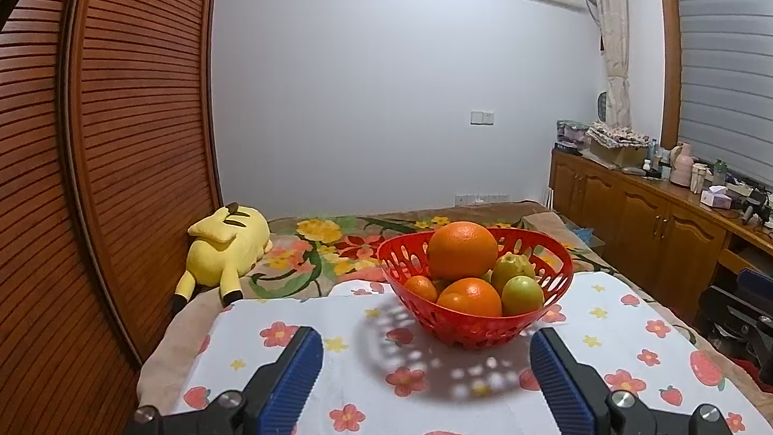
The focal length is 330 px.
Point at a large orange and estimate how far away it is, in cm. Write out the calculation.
Position in the image: (461, 249)
Edge pixels: (427, 254), (497, 245)
Size in pixels = sqrt((497 - 427)^2 + (254 - 245)^2) = 71 px
True size: about 9.2 cm
Depth = focal length * true size / size in pixels = 330 * 9.2 / 71 = 42.8 cm
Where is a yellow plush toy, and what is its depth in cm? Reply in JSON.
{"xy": [231, 239], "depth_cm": 89.9}
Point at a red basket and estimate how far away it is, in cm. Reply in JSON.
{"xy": [404, 254], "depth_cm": 46.2}
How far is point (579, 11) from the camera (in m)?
1.86
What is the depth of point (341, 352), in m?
0.38
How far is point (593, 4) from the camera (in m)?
1.83
